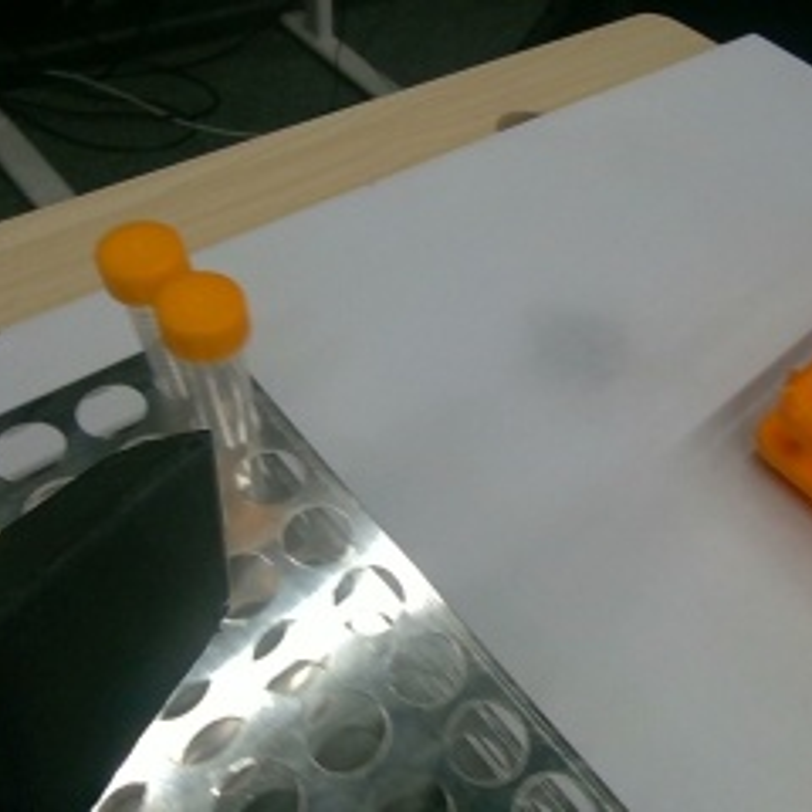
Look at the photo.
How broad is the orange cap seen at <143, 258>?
2.1cm
